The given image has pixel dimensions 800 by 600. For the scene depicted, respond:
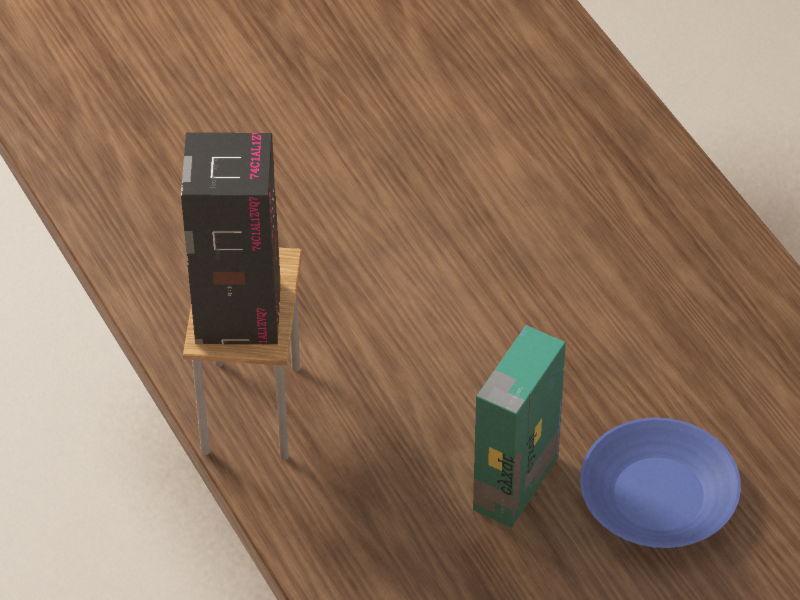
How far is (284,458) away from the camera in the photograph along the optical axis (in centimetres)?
264.9

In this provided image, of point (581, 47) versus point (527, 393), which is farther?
point (581, 47)

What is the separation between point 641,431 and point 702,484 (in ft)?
0.248

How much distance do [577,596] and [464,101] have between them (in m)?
0.616

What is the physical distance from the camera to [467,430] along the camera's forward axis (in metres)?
2.672

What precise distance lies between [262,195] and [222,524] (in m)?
1.056

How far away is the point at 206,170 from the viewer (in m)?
2.396

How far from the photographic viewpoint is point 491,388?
248.5 cm

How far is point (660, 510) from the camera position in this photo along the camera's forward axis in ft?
8.556

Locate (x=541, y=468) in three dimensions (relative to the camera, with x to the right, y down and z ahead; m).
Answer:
(0.130, 0.154, 2.613)

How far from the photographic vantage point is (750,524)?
8.538 ft

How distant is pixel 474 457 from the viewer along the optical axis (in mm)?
2550

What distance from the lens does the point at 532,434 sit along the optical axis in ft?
8.332

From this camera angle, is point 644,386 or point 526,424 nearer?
point 526,424

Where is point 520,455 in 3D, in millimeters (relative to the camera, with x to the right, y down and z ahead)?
(107, 138, 2531)

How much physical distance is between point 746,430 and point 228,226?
568mm

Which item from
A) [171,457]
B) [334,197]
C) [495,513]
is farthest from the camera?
[171,457]
